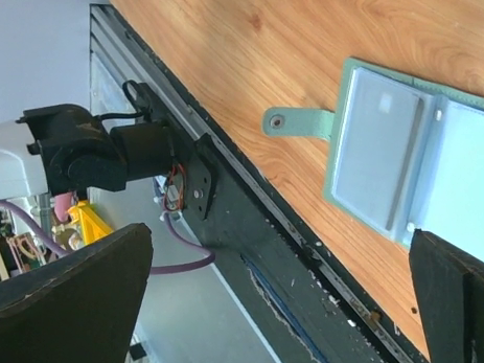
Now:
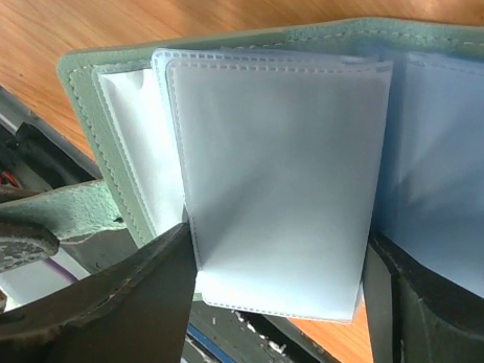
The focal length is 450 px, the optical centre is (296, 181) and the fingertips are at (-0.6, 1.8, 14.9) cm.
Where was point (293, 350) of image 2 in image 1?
[343, 304]
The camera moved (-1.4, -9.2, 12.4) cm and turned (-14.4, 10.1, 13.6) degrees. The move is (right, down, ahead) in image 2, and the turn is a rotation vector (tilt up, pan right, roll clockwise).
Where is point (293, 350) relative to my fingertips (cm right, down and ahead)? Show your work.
In image 1: (343, 304)
Lens distortion: small
With the camera's turn undone = (343, 304) rotated by (14.4, -10.1, -13.6) degrees = (277, 184)
Disparity in y = 184 - 350 = -166 px
Pixels from centre = 184 - 181 = 3 px
Depth = (focal length * move down - pixels from centre * move ahead) / disparity = (450 * (-9.2) - 3 * 12.4) / (-166) = (-4140 - 37.2) / (-166) = -4177.2 / (-166) = 25.2 cm
Right of the camera = (x - centre x) * depth / focal length = (293 - 296) * 25.2 / 450 = -0.2 cm
Down from the camera = (y - centre y) * depth / focal length = (350 - 181) * 25.2 / 450 = 9.5 cm
Offset = (right, down, depth) - fingertips = (-0.2, 9.5, 25.2) - (-0.6, 1.8, 14.9) = (0.4, 7.7, 10.3) cm
Between the fingers? no
